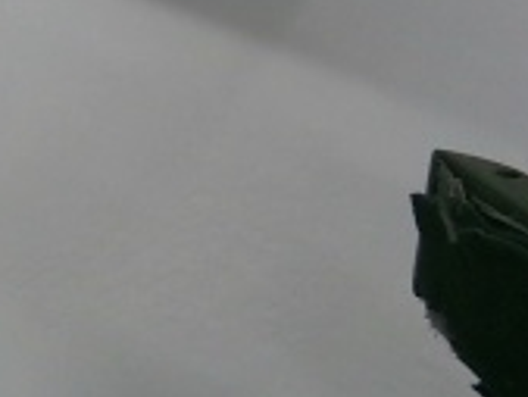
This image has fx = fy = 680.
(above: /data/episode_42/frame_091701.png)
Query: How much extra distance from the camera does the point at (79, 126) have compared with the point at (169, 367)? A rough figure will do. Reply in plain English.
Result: My estimate is 3 cm.
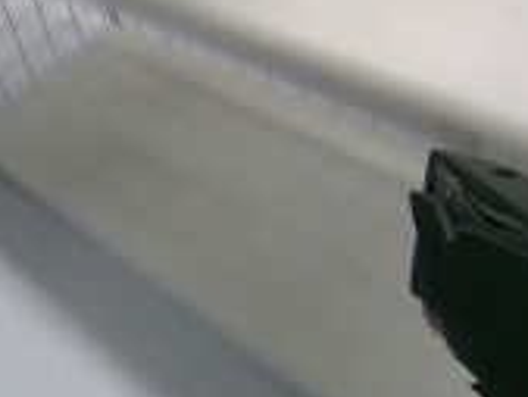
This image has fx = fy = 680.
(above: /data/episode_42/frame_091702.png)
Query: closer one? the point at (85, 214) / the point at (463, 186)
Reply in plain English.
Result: Looks like the point at (463, 186).
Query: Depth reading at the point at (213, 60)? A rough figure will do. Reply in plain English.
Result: Around 48 cm.
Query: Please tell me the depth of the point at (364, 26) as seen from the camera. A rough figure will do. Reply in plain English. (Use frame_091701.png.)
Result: Around 23 cm.
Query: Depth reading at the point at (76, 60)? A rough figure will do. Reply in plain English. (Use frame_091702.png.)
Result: 51 cm, roughly.
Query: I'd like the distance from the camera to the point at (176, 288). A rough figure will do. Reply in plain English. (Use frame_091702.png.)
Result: About 36 cm from the camera.
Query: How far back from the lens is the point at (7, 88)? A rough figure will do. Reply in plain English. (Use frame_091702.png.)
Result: Its depth is about 50 cm.
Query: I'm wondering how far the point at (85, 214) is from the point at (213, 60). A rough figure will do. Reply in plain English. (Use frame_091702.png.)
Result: About 15 cm.
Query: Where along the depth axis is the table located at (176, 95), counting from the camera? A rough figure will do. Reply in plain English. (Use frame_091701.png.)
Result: I'd estimate 22 cm.
